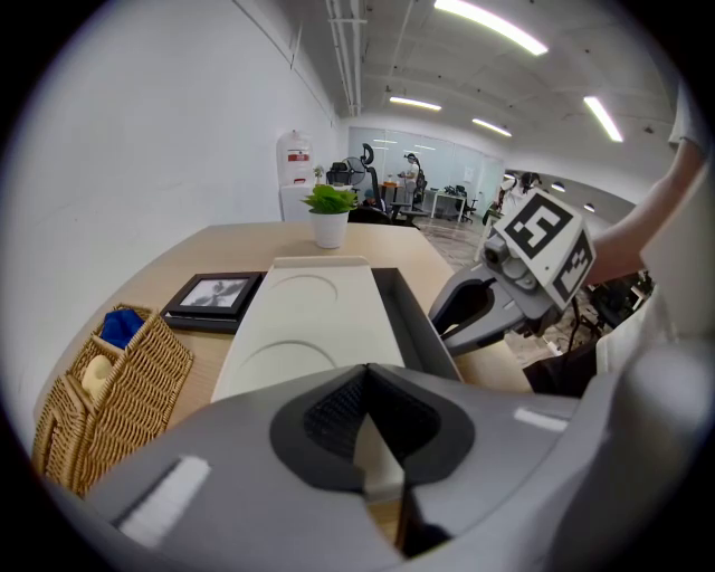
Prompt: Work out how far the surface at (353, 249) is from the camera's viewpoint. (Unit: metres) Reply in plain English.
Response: The surface at (353, 249) is at a depth of 0.459 m.

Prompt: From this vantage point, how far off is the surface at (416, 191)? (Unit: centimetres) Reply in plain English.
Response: The distance between the lens and the surface at (416, 191) is 373.4 cm.

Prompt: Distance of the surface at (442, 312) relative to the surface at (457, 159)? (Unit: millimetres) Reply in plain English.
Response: The 3D distance between the surface at (457, 159) and the surface at (442, 312) comes to 5469 mm.

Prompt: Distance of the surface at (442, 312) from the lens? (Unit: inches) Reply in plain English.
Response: The distance between the lens and the surface at (442, 312) is 7.3 in.

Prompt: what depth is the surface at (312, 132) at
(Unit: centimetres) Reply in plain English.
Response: Along the camera's viewing axis, the surface at (312, 132) is 187.5 cm out.

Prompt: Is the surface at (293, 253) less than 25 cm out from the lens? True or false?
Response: false

